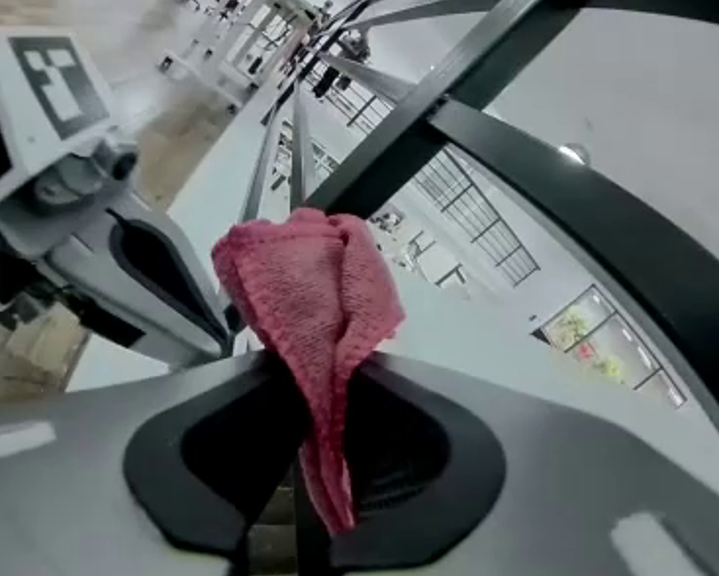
**Question:** Is the separation between the spot at pixel x=480, y=224 and the camera under 1000 cm?
A) No B) Yes
**Answer:** B

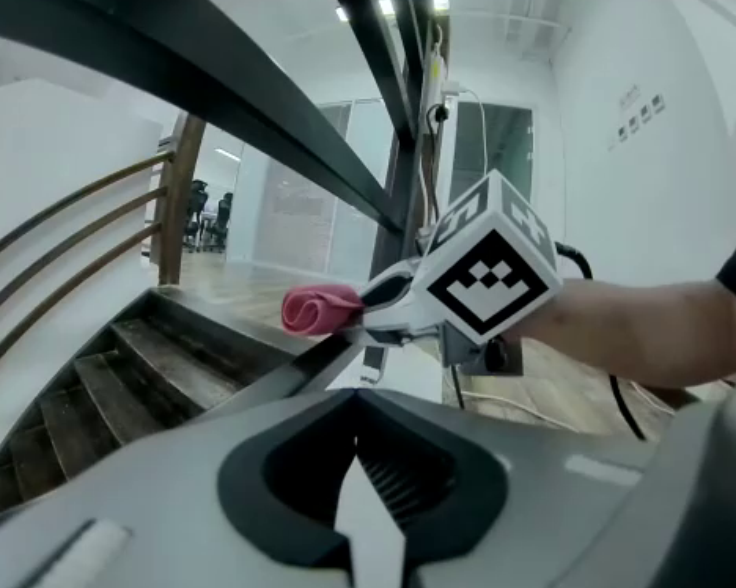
**Question:** Is the separation between the spot at pixel x=159, y=241 and the camera under 200 cm?
A) No B) Yes
**Answer:** B

